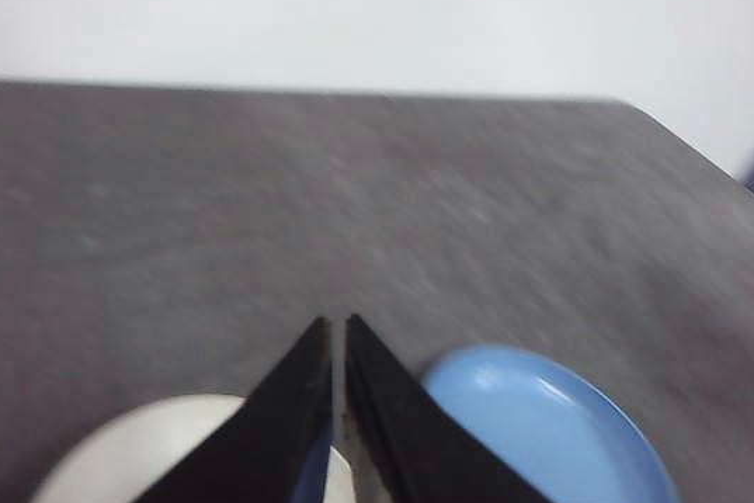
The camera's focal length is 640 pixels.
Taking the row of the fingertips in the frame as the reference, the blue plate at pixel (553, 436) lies below it.
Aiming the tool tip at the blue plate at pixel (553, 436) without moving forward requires 16.7 cm to the right and 29.2 cm down.
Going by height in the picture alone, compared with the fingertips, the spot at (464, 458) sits lower.
